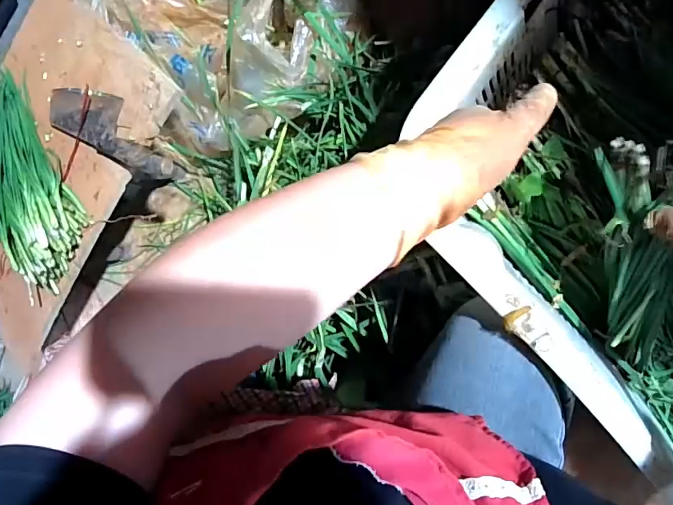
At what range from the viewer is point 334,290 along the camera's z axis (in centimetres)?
25.1

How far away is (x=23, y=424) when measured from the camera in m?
0.164

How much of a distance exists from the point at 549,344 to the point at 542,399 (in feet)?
0.166

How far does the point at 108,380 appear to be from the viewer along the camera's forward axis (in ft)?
0.601

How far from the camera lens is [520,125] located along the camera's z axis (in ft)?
0.929

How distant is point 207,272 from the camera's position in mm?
210

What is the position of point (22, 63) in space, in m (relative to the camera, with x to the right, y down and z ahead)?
(-0.508, -0.299, 0.637)

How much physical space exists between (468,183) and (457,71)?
114 millimetres

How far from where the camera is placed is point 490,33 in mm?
329

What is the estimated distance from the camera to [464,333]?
0.383 m

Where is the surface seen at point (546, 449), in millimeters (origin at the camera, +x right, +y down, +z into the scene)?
(173, 163, 353)

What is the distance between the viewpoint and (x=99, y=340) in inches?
7.63

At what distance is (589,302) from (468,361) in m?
0.190

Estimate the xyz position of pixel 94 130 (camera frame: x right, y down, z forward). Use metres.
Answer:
(-0.311, -0.154, 0.566)

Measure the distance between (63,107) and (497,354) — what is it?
628 mm

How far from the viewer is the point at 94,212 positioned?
585mm
